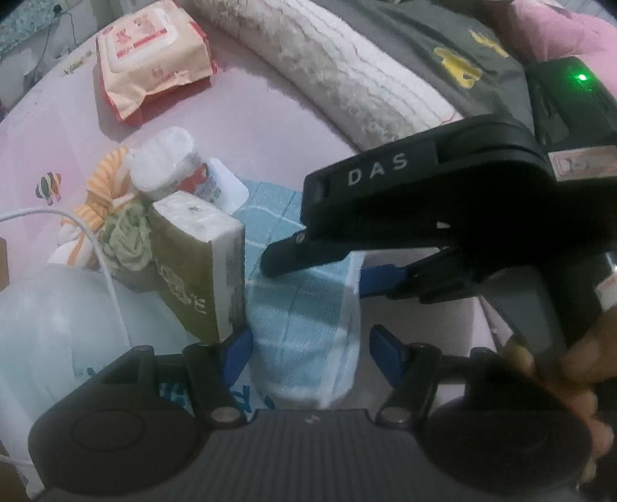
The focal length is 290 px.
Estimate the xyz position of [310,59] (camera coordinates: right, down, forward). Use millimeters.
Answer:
(-2, -167, 195)

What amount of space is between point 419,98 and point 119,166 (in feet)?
0.786

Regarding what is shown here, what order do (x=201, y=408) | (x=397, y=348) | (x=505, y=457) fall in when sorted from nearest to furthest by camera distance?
1. (x=505, y=457)
2. (x=201, y=408)
3. (x=397, y=348)

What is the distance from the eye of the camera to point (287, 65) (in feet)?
0.694

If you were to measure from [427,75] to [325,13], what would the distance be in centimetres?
11.1

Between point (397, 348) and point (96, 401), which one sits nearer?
point (96, 401)

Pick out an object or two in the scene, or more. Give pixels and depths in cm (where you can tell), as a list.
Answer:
- blue towel (304,309)
- wipes pack (154,58): 18.8 cm
- tissue pack (201,254)

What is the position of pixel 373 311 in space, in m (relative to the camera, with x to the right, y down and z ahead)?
(0.045, 0.036, 0.207)

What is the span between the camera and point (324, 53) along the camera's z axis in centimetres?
19.0

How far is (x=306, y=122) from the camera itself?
22.7 centimetres

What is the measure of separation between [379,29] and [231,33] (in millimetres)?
157

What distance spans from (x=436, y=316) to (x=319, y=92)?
0.675ft

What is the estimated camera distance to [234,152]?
0.219 metres

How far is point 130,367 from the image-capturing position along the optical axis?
0.257 feet

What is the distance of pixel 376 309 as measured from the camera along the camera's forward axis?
0.207 meters

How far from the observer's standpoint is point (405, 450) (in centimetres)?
4.7

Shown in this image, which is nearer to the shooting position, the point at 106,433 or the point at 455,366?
the point at 106,433

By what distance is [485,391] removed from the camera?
63mm
